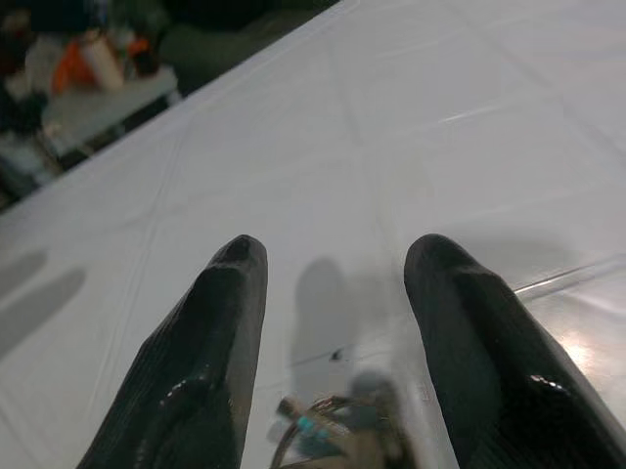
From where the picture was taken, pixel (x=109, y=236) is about 207 millimeters away.
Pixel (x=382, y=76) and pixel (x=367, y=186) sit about 119 millimeters from each other.
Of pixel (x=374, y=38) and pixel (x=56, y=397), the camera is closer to pixel (x=56, y=397).
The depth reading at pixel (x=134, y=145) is 278 millimeters.
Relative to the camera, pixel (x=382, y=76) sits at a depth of 272 millimeters.
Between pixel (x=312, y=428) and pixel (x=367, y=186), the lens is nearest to pixel (x=312, y=428).
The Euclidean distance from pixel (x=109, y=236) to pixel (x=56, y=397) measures 86 millimeters.
